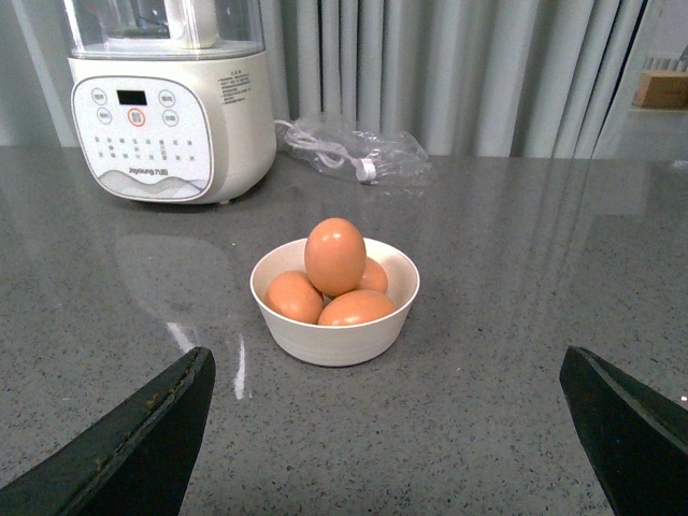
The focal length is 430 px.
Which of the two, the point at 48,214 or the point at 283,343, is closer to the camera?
the point at 283,343

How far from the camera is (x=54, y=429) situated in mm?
244

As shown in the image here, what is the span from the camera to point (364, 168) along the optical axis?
581 mm

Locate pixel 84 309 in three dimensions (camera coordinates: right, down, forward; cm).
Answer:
(-21.0, 3.7, 34.3)

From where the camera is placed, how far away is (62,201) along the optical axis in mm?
530

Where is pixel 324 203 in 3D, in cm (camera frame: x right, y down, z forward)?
(-2.6, -7.4, 53.0)

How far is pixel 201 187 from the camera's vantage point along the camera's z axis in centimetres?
46.5

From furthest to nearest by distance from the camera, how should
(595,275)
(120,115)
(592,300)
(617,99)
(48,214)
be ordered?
(617,99)
(48,214)
(120,115)
(595,275)
(592,300)

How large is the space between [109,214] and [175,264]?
0.161 meters

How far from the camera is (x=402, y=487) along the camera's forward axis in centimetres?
21.6

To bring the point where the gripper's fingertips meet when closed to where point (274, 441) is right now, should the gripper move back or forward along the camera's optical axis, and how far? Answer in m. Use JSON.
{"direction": "forward", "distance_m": 0.139}

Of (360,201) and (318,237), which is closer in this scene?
(318,237)

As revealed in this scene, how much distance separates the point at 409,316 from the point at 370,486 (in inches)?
5.69

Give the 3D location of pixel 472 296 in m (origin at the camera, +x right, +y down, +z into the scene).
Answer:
(0.107, 0.027, 0.361)

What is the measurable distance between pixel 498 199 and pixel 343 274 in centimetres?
34.2

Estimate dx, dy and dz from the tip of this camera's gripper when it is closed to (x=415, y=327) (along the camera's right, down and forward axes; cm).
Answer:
(4.5, 2.6, 22.4)

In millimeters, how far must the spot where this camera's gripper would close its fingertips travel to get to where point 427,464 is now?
157

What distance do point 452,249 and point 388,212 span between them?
0.354 ft

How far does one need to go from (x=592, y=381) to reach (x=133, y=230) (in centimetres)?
46.9

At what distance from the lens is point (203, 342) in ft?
1.014

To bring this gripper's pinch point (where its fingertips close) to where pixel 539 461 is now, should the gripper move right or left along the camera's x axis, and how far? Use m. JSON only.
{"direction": "right", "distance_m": 0.097}

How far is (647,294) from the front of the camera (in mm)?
366

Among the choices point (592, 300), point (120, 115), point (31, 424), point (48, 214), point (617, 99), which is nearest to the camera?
point (31, 424)

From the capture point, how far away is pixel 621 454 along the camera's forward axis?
0.081 meters

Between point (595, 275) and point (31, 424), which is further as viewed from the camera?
point (595, 275)

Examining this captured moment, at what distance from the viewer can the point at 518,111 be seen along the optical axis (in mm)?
689

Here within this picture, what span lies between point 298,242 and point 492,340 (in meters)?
0.165
